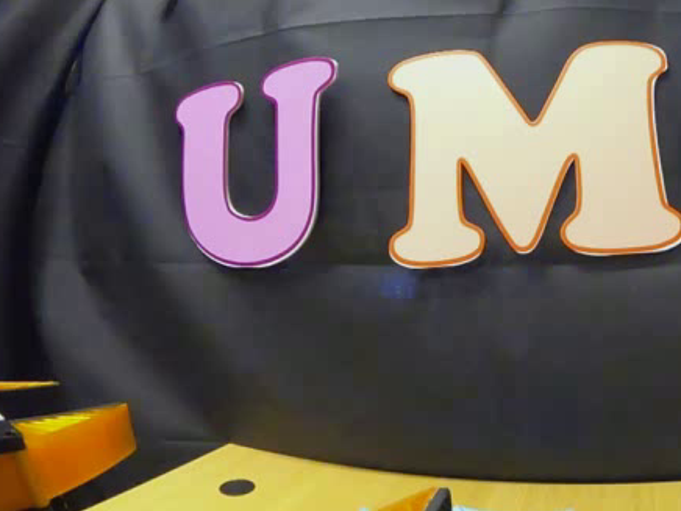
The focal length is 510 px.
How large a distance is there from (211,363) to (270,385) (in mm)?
96

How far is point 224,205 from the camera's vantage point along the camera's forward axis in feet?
2.21

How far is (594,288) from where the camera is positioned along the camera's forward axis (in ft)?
1.62

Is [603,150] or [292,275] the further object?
[292,275]

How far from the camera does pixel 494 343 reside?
21.65 inches

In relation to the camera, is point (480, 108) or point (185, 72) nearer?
point (480, 108)

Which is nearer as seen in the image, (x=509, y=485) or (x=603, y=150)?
(x=603, y=150)

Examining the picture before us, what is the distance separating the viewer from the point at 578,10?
53.8 centimetres

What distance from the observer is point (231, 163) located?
2.206ft

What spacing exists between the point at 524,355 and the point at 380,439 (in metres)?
0.25

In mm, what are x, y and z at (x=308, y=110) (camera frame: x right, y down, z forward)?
(-56, -210, 639)

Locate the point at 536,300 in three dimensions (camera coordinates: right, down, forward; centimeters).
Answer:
(21.8, 5.8, 52.4)

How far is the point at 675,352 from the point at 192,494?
671 millimetres

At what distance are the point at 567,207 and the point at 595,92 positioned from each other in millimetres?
169

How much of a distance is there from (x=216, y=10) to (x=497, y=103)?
0.47 metres

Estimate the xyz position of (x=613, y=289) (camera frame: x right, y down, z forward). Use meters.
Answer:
(0.296, 0.043, 0.484)

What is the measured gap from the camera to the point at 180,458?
2.452 feet

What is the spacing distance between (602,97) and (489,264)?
0.876 ft

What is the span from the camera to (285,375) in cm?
68.4

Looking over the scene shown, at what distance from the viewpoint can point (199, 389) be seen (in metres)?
0.71

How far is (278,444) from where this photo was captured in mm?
712
